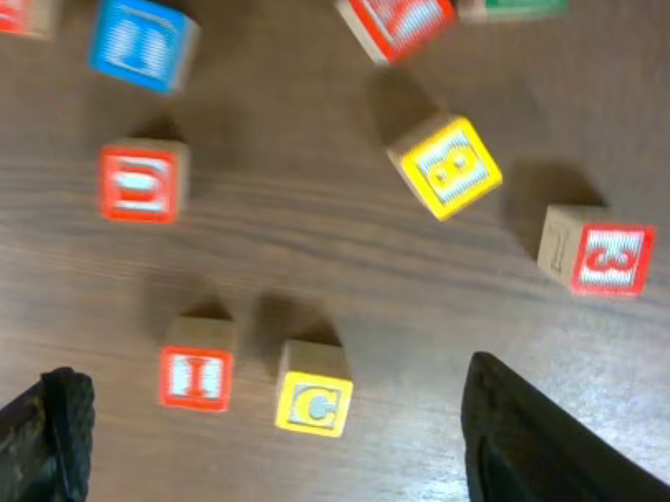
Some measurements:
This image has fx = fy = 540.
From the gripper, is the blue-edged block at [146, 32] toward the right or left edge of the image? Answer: left
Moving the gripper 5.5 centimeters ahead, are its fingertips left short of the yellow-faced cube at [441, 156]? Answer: yep
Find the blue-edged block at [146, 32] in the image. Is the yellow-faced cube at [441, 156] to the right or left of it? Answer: right
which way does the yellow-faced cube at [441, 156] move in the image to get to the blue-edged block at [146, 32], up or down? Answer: up
